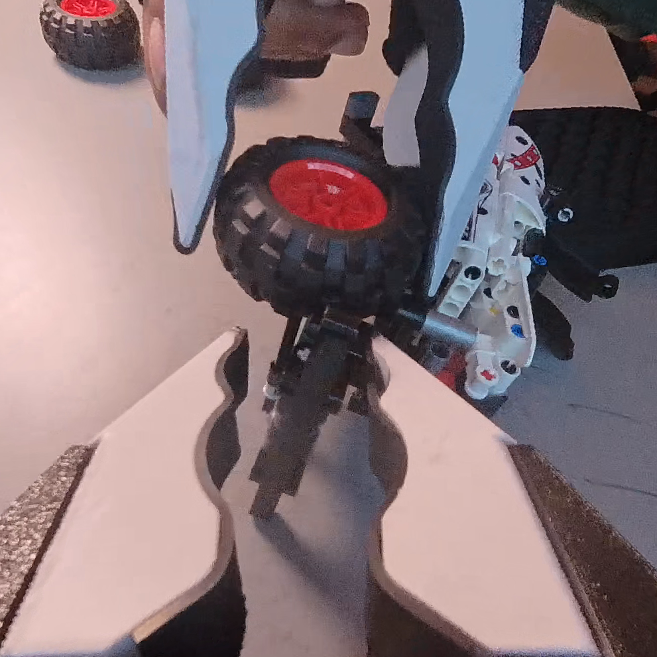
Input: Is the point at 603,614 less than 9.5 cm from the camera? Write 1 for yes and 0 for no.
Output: 1
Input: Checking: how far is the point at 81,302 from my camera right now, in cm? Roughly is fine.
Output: 23 cm
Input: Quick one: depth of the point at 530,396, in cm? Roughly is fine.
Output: 24 cm
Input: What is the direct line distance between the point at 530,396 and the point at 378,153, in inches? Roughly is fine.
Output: 5 in
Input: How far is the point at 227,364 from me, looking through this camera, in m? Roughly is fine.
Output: 0.12 m
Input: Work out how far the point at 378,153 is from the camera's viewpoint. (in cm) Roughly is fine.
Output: 26 cm
